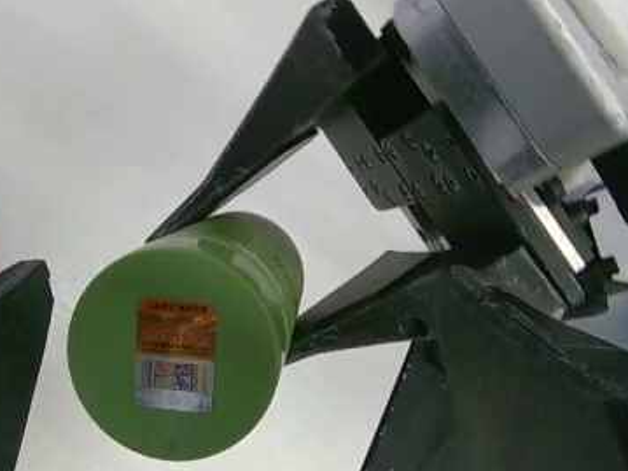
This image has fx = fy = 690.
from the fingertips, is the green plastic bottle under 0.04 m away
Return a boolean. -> True
